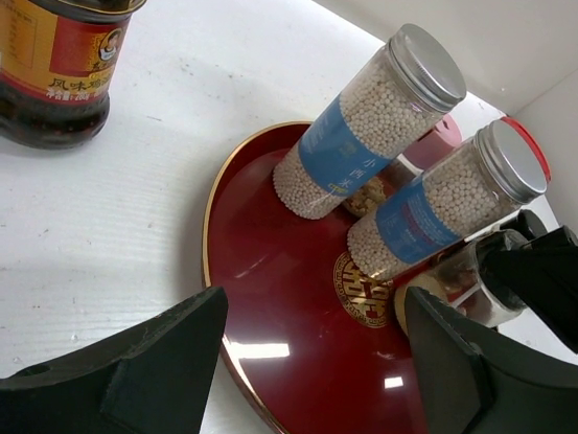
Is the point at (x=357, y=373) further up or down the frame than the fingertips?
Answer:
Down
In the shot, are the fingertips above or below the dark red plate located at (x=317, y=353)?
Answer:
Above
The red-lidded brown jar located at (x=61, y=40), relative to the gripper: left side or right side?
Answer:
Left
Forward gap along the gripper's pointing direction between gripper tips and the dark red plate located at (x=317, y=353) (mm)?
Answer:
44 mm
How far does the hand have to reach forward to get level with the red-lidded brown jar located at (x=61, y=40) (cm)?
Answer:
10.2 cm
